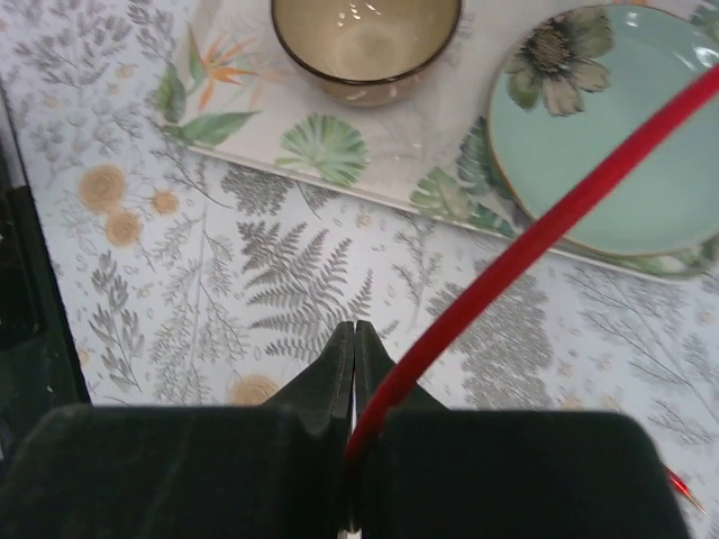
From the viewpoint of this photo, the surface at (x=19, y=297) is 33.5 cm away.
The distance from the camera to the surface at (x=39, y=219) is 35.6 cm.
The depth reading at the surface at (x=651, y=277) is 30.7 cm.
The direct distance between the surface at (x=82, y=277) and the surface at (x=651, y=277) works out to 42.4 cm.
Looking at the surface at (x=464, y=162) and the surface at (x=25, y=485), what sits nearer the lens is the surface at (x=25, y=485).
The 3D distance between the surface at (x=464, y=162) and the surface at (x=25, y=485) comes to 34.2 cm.
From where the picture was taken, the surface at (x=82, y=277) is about 34.3 cm away.
